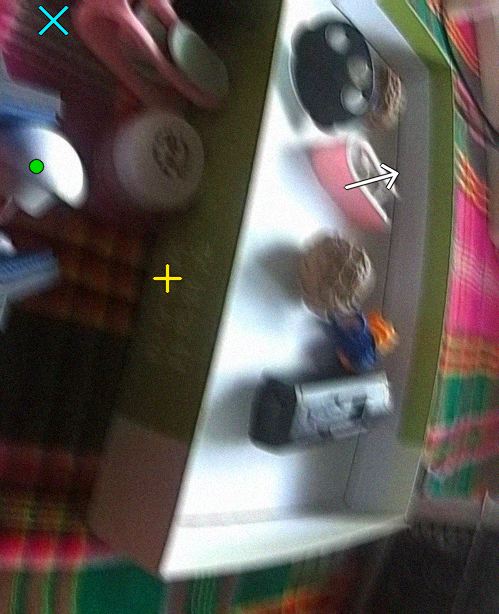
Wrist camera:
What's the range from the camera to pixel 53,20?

~12.1 centimetres.

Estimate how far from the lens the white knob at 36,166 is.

~10.0 centimetres.

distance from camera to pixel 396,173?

~26.3 centimetres.

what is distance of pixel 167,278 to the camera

~14.2 centimetres.

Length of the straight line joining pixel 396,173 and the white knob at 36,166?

~21.0 centimetres.

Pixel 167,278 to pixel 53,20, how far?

~8.1 centimetres.

